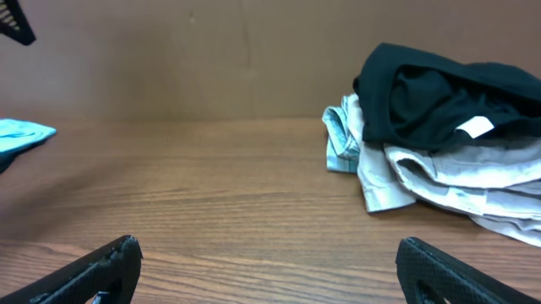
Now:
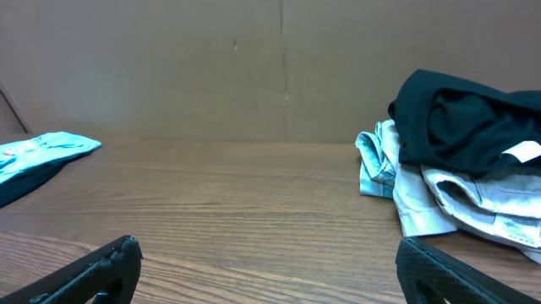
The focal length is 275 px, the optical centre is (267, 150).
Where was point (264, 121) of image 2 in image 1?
[230, 98]
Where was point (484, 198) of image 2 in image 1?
[439, 172]
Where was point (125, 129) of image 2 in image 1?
[81, 113]
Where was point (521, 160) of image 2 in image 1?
[473, 136]
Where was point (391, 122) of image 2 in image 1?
[356, 97]
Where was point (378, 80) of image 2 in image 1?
[343, 53]
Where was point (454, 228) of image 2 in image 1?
[412, 200]
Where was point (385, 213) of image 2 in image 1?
[351, 188]
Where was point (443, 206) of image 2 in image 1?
[403, 182]
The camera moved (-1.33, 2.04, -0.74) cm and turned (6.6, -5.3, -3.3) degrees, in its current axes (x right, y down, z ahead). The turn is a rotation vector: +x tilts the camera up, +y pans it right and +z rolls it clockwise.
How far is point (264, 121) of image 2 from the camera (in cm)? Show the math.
Match in image 1: (230, 98)
Lens distortion: small
Corrected for the turn = (230, 98) rotated by (-6.6, 5.3, 3.3) degrees = (258, 129)
Shift in y = 129 - 121 = 8 px, too small to triangulate
Depth ≈ 63.9 cm
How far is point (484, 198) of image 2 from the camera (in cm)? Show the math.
Match in image 1: (439, 172)
Lens distortion: small
Corrected for the turn = (439, 172) rotated by (-6.6, 5.3, 3.3) degrees = (478, 218)
Shift in y = 218 - 198 = 20 px
Pixels from centre = 218 - 150 = 68 px
Depth = (focal length · move down - pixels from centre · move ahead) / shift = (275 · 2.04 - 68 · (-0.74)) / 20 = (561 - (-50.32)) / 20 = 611.32 / 20 = 30.6 cm
